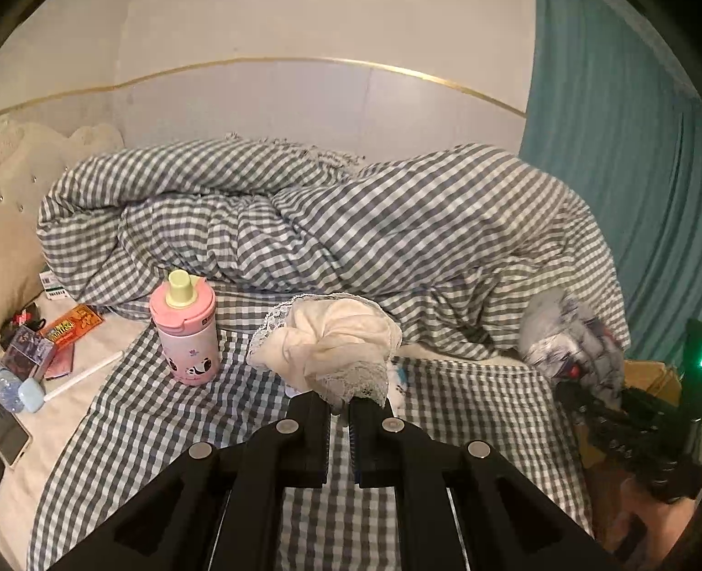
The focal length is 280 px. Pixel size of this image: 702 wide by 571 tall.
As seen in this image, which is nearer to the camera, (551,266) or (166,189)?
(166,189)

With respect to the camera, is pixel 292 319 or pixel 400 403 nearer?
pixel 292 319

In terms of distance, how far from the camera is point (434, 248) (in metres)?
0.362

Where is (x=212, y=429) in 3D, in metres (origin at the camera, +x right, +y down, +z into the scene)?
(-0.163, 0.170, 0.274)

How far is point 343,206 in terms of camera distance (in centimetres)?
34.1

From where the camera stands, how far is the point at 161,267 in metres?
0.385

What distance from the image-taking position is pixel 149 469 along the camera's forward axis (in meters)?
0.206

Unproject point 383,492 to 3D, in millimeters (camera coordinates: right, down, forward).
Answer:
(40, 230, 252)

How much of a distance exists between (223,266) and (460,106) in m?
1.156

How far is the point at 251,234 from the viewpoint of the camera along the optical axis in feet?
1.181

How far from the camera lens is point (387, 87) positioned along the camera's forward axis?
3.100 ft

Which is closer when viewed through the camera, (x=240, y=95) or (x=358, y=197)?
(x=358, y=197)

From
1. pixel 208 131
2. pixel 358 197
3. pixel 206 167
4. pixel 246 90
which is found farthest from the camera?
pixel 208 131

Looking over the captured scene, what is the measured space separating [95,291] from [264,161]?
0.377 m

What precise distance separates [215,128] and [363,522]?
140.3cm

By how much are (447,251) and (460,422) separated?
0.242 meters

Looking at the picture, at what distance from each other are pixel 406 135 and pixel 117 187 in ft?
3.518

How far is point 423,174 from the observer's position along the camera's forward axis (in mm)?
331

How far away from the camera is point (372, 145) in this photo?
1.090 metres

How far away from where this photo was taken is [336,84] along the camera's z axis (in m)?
0.944

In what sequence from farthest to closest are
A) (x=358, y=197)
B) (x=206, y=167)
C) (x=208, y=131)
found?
(x=208, y=131), (x=206, y=167), (x=358, y=197)

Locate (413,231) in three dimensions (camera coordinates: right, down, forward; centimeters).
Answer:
(8.0, -6.9, 35.1)

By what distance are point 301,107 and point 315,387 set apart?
3.958 feet
